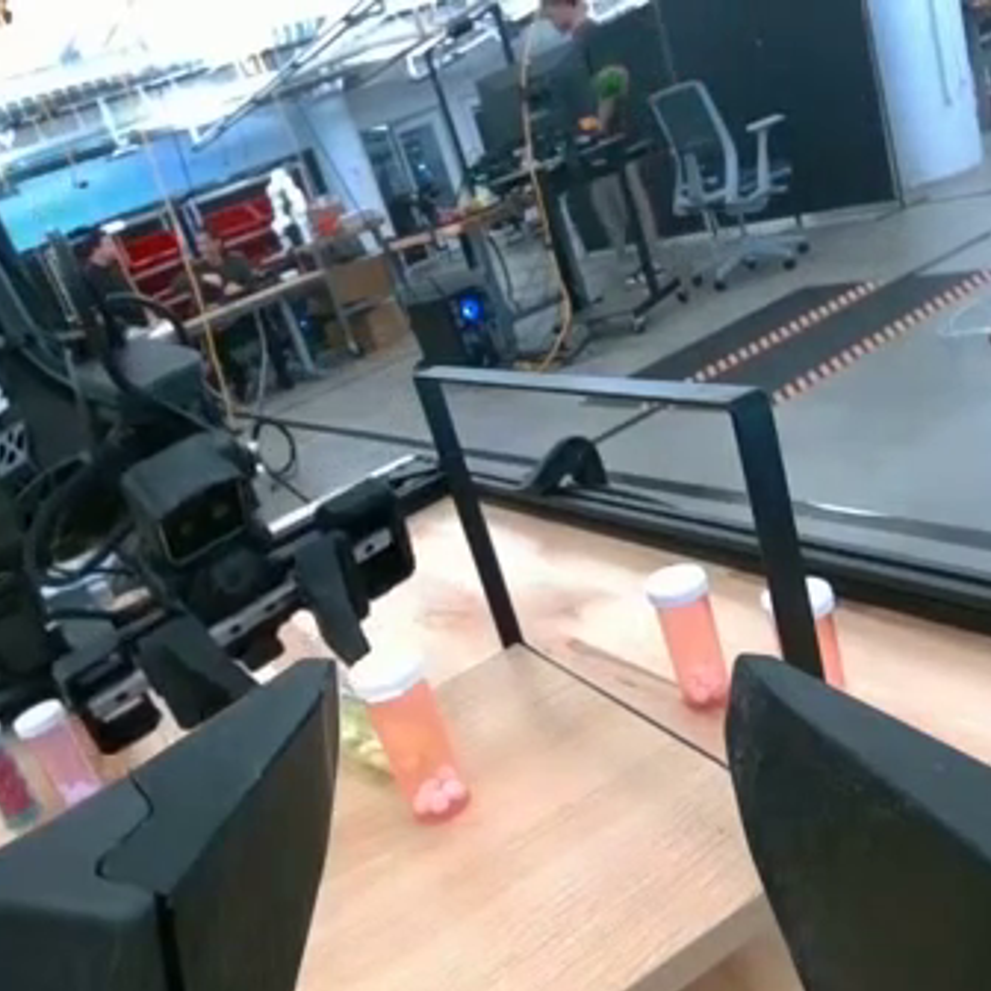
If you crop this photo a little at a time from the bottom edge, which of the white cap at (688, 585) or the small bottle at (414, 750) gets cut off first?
the small bottle

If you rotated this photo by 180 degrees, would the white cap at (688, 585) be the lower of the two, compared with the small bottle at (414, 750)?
yes

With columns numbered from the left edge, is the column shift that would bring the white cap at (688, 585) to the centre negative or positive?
negative

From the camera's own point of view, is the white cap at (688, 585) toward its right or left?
right

